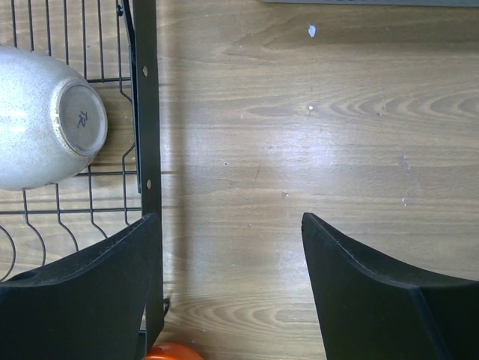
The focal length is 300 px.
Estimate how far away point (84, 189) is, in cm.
31.3
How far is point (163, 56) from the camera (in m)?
0.30
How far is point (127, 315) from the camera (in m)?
0.11
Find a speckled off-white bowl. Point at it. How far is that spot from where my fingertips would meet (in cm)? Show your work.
Where the fingertips would meet: pixel (229, 220), depth ~ 14.9 cm
Speckled off-white bowl: pixel (37, 121), depth ~ 19.9 cm
Ahead = object depth - fingertip depth = 19.9 - 14.9 = 5.0 cm
Right of the fingertips ~ -13.3 cm
Down from the fingertips ~ -6.1 cm
Total distance = sqrt(ahead**2 + right**2 + down**2) = sqrt(5.0**2 + (-13.3)**2 + (-6.1)**2) = 15.5 cm
